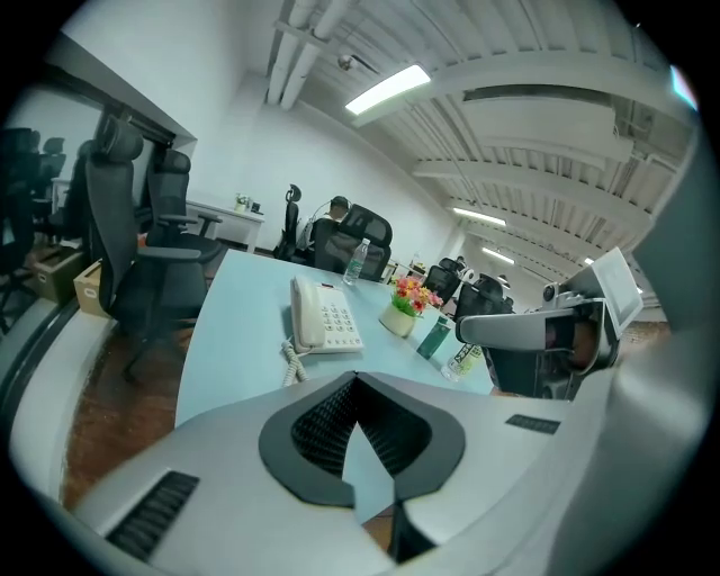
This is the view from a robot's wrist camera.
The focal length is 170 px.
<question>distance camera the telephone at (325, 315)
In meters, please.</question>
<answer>Approximately 0.40 m</answer>
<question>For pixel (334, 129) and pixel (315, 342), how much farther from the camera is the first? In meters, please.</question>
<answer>Approximately 1.89 m</answer>
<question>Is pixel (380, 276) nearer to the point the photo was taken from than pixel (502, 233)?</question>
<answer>Yes</answer>
